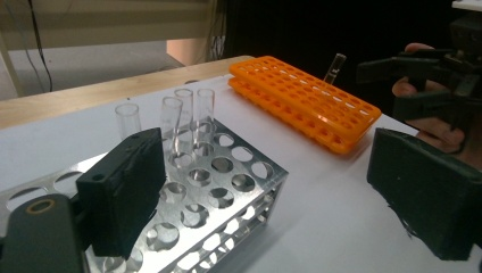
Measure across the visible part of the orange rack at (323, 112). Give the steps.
True span: about 24.0 cm
Opposite edges: (230, 67), (363, 134)
Span in the image = sqrt((363 - 230)^2 + (134 - 67)^2) = 149 px
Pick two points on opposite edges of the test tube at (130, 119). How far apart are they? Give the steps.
True span: about 1.4 cm
Opposite edges: (117, 122), (139, 118)
Span in the image = sqrt((139 - 117)^2 + (122 - 118)^2) = 22 px
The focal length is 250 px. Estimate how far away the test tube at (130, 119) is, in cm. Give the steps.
Depth = focal length * true span / span in the image = 250 * 1.4 / 22 = 15.9 cm
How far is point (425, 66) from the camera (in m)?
0.27
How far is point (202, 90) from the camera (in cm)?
21.2
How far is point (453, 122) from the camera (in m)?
0.26
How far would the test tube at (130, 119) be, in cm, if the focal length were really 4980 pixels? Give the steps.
Depth = focal length * true span / span in the image = 4980 * 1.4 / 22 = 316.9 cm
